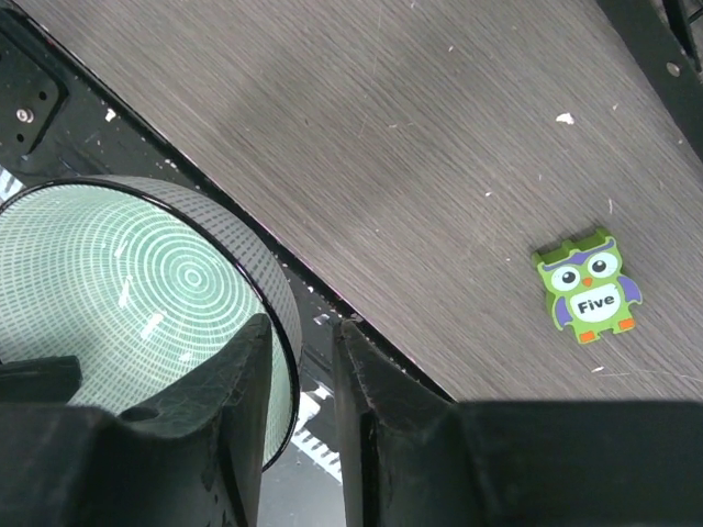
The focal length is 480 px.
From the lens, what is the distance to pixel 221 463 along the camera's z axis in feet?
0.199

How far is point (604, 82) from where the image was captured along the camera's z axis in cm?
29.4

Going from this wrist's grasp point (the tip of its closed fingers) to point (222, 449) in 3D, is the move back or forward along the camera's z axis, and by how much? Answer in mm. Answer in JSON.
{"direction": "back", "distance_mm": 87}

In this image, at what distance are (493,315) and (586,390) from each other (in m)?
0.094

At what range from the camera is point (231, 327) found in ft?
0.532

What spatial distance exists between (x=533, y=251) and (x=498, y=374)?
0.336ft

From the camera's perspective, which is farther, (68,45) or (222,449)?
(68,45)

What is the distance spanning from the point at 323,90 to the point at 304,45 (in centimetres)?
3.0

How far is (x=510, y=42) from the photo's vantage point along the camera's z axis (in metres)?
0.291

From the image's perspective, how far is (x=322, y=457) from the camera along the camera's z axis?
1.392 feet

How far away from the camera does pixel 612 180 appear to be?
315mm

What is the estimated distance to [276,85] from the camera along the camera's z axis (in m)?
0.313

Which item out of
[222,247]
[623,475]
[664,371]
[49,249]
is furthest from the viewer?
[664,371]

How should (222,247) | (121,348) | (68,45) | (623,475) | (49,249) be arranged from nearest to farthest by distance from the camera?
(623,475)
(222,247)
(49,249)
(121,348)
(68,45)

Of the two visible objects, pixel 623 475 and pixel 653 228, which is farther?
pixel 653 228

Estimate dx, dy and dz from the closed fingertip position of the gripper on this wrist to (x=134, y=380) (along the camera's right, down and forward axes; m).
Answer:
(-0.067, 0.025, 0.026)

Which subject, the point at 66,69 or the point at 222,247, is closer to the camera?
the point at 222,247

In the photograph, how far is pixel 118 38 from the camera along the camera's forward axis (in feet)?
1.023

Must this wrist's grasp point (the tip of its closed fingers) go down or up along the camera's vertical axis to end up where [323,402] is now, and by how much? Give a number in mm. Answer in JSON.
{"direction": "down", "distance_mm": 98}

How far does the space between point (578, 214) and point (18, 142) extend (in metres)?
0.405

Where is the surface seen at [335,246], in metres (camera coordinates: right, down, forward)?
(-0.013, -0.012, 0.351)

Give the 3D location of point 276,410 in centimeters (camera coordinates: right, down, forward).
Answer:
(-2.2, 4.3, 13.9)

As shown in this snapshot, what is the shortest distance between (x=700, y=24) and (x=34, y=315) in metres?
0.358

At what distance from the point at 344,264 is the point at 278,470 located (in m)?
0.220

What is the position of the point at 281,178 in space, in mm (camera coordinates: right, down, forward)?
(-50, -61, 336)

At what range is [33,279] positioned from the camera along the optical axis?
149mm

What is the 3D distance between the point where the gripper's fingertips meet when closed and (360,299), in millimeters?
218
